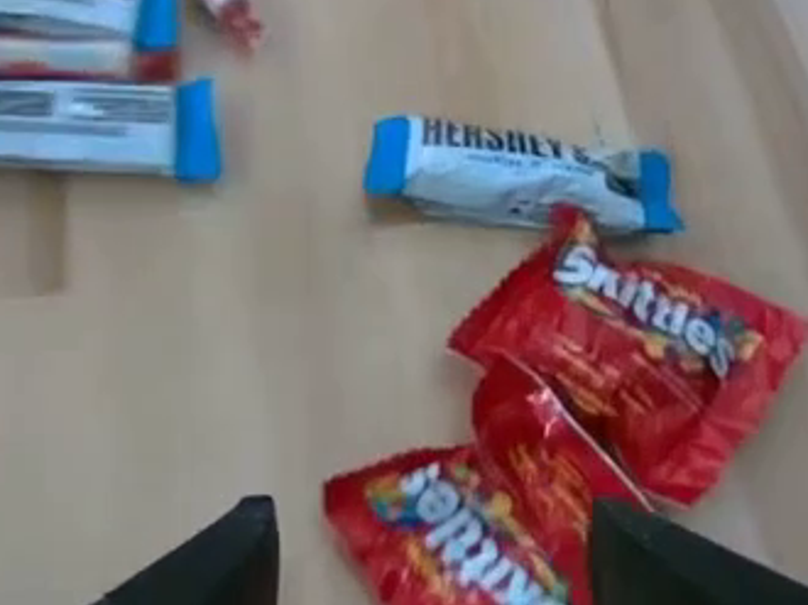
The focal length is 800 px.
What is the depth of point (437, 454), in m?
0.201
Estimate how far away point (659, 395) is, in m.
0.210
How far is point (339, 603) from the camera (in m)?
0.197
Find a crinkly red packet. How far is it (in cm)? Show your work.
Position in the image: (659, 346)
Opposite edges: (528, 260), (755, 426)
Apparent size = sqrt((755 - 528)^2 + (426 - 260)^2) = 281 px
Real size ≈ 7.6 cm
Distance = focal length * real size / apparent size = 800 * 7.6 / 281 = 21.6 cm
